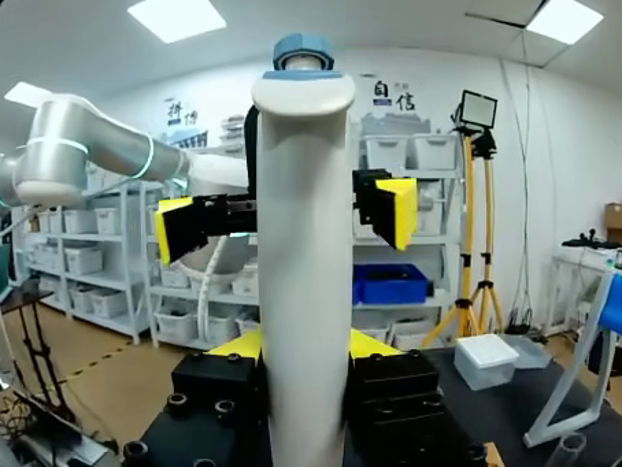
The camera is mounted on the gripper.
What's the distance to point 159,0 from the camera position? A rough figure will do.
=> 130 cm
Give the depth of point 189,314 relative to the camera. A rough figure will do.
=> 207 cm
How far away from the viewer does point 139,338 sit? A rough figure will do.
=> 215 cm
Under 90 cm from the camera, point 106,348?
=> no
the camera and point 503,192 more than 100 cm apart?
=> yes
